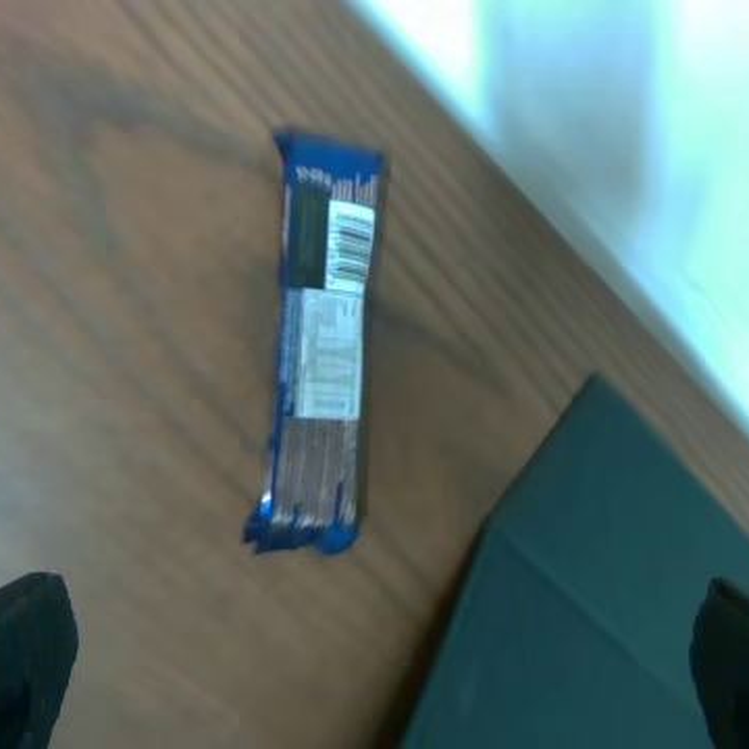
Prompt: How far do the fingertips need to slide left or right to match up with the foil packet at column 311, row 508? No need to be exact.
Response: left by 2 cm

Prompt: How far ahead along the tool axis is the foil packet at column 311, row 508 from the TCP? No need to be exact.
Response: 11 cm

